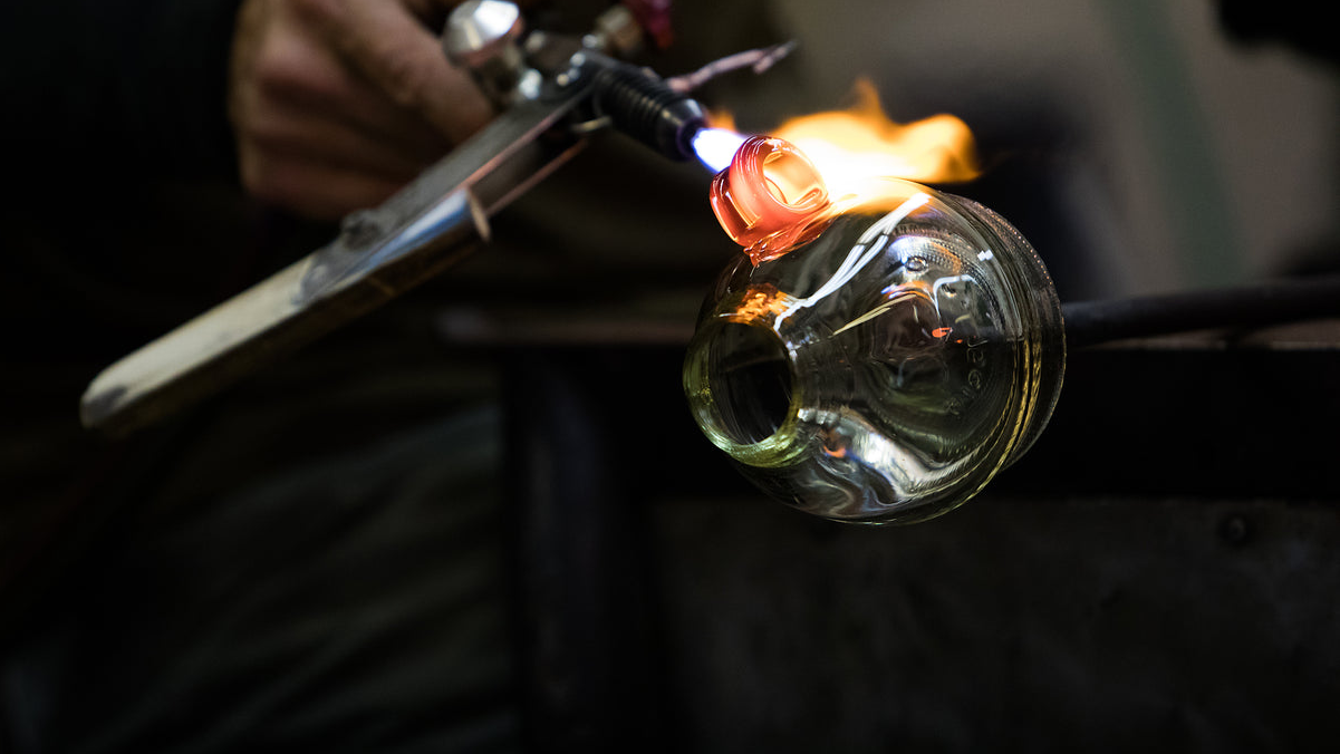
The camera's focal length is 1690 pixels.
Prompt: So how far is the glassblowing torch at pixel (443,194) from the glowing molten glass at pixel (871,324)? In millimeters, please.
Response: Somewhere around 164 mm.

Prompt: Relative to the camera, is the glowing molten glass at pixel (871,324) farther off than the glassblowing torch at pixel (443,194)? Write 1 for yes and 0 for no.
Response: 0

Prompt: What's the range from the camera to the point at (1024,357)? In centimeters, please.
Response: The point at (1024,357) sits about 51.2 cm away.

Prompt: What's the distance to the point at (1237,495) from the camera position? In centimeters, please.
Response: 58.7 cm.

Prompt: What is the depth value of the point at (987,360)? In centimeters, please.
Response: It's about 50.8 cm away.

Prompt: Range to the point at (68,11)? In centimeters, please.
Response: Its depth is about 76.4 cm.

